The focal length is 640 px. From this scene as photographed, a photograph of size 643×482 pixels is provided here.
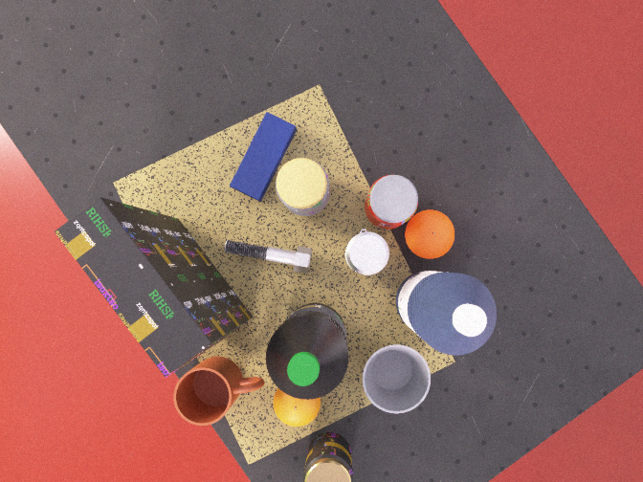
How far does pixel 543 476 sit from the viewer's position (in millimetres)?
1530

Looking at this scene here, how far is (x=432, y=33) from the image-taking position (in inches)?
36.58

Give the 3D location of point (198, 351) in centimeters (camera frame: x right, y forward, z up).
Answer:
(-11.6, 61.8, -10.5)

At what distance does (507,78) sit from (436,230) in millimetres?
862

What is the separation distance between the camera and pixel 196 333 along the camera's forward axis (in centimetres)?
61.9

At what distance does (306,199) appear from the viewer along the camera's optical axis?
809 millimetres

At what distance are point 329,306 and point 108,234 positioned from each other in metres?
0.377

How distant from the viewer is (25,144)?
0.939 m

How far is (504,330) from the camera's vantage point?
2.991 feet

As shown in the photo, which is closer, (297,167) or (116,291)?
(116,291)

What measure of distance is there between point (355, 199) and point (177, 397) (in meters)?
0.360

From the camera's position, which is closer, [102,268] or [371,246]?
[102,268]

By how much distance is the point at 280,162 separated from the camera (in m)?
0.927

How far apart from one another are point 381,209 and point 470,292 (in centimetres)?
19.2

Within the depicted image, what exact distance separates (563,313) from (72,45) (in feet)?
2.636

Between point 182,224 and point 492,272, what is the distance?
44.8cm

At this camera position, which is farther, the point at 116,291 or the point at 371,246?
the point at 371,246

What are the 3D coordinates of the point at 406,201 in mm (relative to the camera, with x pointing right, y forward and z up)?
(106, 800, 50)

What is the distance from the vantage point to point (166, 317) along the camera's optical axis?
24.40 inches

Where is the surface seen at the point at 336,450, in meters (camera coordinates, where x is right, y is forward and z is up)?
(0.019, 0.823, -0.269)

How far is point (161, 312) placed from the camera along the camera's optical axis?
2.035ft
